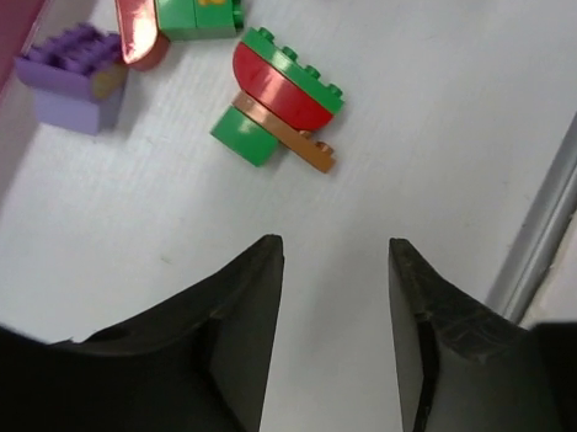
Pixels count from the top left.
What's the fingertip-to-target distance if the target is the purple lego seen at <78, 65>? 6.2 in
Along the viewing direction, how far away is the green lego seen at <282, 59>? 10.2 in
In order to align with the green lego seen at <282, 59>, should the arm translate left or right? Left
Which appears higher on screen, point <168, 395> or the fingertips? The fingertips
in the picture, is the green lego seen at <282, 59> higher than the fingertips Yes
